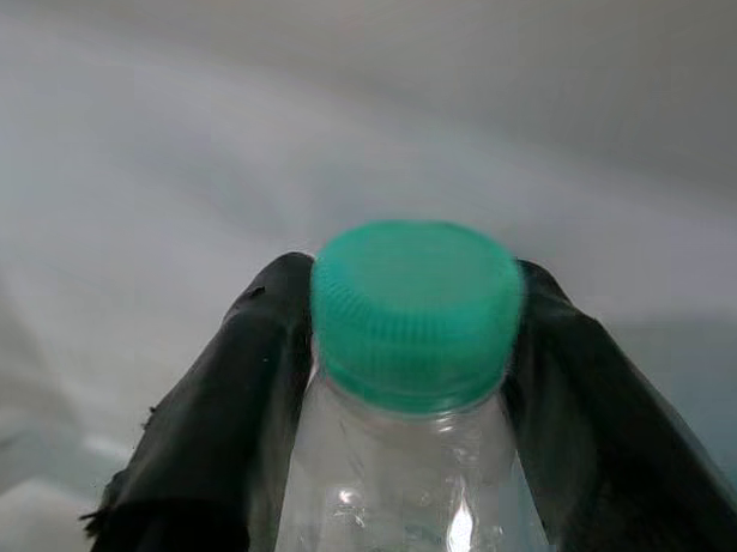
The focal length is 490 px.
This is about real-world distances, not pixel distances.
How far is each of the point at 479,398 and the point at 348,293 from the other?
0.027m

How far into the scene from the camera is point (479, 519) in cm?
8.3

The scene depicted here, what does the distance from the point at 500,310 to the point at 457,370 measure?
0.036 feet

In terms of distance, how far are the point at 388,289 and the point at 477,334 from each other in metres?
0.014

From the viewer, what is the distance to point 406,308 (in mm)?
65

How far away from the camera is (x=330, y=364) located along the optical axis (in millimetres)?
73

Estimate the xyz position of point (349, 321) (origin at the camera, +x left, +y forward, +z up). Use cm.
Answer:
(0.3, 6.7, -0.6)

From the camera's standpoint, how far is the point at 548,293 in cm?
7.9

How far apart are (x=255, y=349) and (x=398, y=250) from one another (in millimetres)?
25

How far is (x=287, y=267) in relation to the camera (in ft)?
0.242

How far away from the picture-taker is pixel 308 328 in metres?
0.072

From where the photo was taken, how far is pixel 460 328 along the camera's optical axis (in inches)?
2.68

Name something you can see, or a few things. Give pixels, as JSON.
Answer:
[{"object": "clear green-capped bottle", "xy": [415, 349]}]

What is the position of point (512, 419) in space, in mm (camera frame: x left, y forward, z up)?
(-24, 81, -24)

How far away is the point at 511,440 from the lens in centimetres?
8.2
